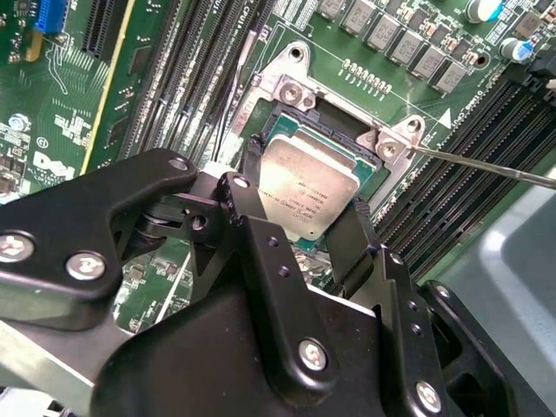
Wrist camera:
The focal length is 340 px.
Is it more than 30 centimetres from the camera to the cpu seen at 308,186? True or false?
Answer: False.
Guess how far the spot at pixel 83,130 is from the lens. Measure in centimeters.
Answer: Around 15.1 centimetres.
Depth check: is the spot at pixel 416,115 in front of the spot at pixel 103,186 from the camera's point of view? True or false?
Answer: False.
